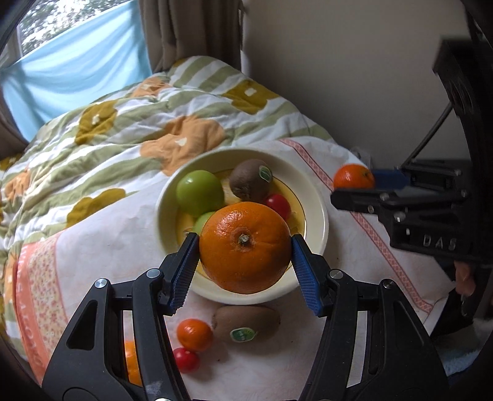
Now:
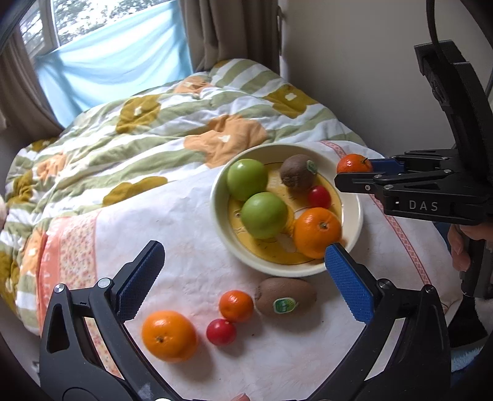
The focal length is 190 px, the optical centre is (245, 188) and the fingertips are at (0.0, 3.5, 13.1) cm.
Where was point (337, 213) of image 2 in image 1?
[298, 223]
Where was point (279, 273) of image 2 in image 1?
[233, 300]
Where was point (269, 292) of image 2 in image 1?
[224, 321]
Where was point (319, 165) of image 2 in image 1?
[275, 169]
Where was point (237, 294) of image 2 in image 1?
[193, 323]
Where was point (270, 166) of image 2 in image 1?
[222, 174]
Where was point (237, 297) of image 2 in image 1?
[193, 327]
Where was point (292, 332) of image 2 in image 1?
[259, 355]
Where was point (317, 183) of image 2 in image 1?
[273, 191]
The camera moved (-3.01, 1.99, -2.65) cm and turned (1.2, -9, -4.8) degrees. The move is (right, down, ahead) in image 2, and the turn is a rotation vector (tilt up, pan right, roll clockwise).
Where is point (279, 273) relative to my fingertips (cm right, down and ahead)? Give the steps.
Match in image 1: (233, 300)
Lens distortion: too large to triangulate
Estimated depth ≈ 17.5 cm
Right of the camera ≈ 3.4 cm
Down from the camera ≈ 8.5 cm
Offset = (right, down, depth) - fingertips = (3.4, 8.5, 17.5) - (0.0, 3.5, 13.1) = (3.4, 5.0, 4.4) cm
Between the fingers? no
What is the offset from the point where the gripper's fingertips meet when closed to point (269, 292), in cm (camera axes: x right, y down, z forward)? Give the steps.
Match in image 1: (224, 321)
Lens distortion: too large to triangulate
Estimated depth ≈ 16.3 cm
Right of the camera ≈ 2.3 cm
Down from the camera ≈ 10.0 cm
Offset = (right, down, depth) - fingertips = (2.3, 10.0, 16.3) - (0.0, 3.5, 13.1) = (2.3, 6.5, 3.2) cm
Between the fingers? no
